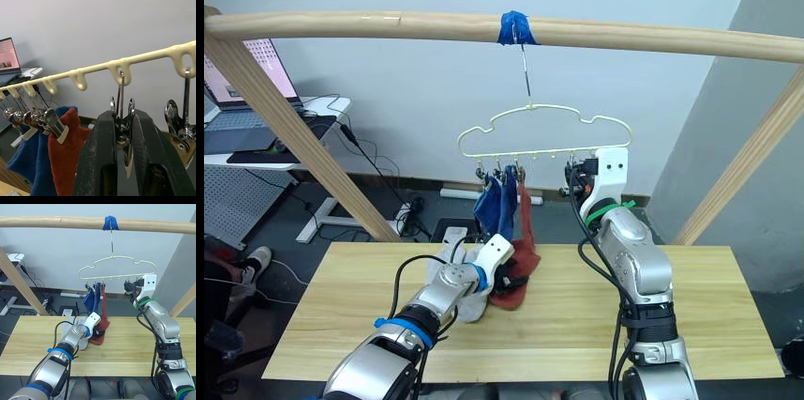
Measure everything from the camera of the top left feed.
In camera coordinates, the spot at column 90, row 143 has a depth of 3 inches.
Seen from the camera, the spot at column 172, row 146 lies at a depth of 3 inches.
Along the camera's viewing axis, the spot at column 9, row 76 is 42 inches out.
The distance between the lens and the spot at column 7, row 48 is 42 inches.
